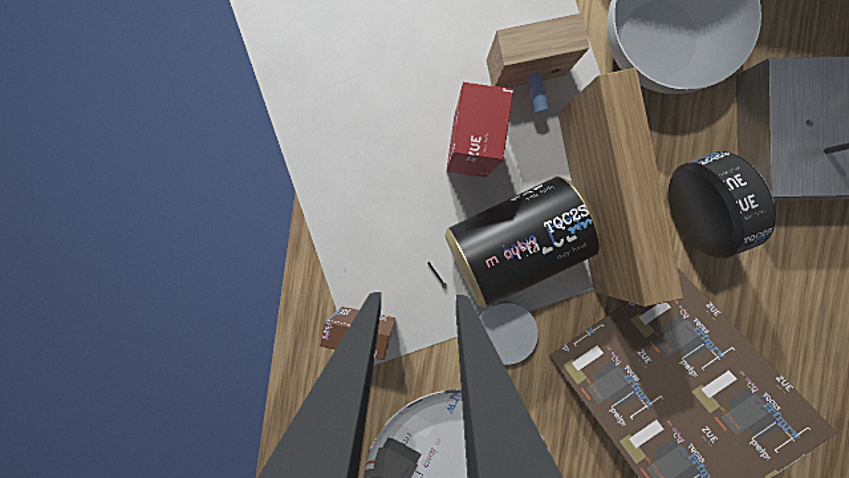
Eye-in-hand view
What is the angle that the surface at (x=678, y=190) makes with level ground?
roughly 90 deg
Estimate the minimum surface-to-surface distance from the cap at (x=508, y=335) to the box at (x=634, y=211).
roughly 6.3 cm
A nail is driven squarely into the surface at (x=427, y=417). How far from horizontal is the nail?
roughly 89 deg
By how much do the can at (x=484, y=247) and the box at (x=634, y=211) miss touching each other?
roughly 0.4 cm
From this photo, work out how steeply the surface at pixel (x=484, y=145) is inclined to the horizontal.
roughly 0 deg
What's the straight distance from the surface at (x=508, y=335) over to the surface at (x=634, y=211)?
roughly 15.5 cm
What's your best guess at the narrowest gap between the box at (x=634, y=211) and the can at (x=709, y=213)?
roughly 4.9 cm
